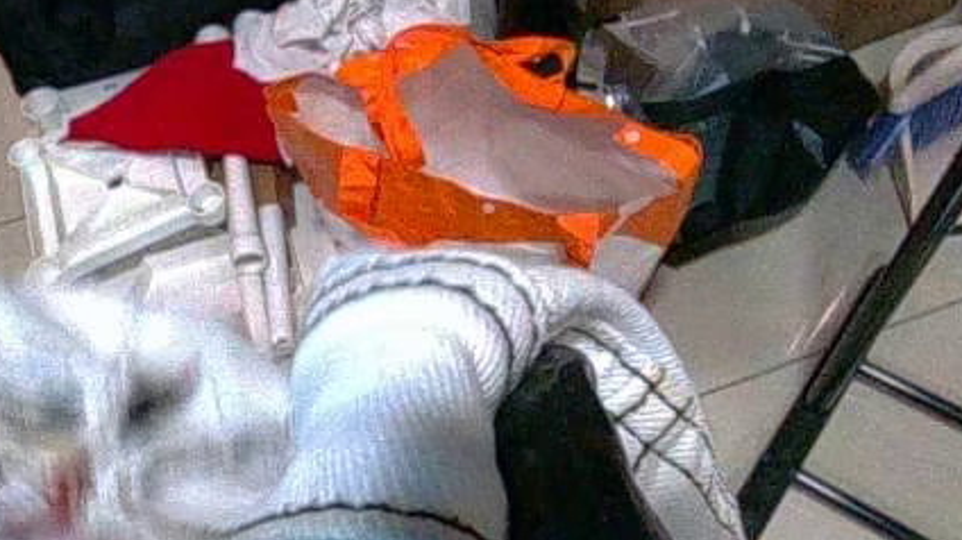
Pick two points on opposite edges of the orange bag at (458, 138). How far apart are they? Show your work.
Physical size ≈ 38.0 cm
Edge pixels: (272, 118), (698, 165)
Size in pixels = √((698 - 272)² + (165 - 118)²) = 429 px
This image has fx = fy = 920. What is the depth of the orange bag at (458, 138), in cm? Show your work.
Distance = focal length × physical size / size in pixels = 920 × 38.0 / 429 = 81.5 cm
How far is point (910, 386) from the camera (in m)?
0.90
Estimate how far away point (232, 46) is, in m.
1.14
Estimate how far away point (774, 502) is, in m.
0.85
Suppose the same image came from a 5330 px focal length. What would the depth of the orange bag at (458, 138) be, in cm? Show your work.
Distance = focal length × physical size / size in pixels = 5330 × 38.0 / 429 = 472.1 cm
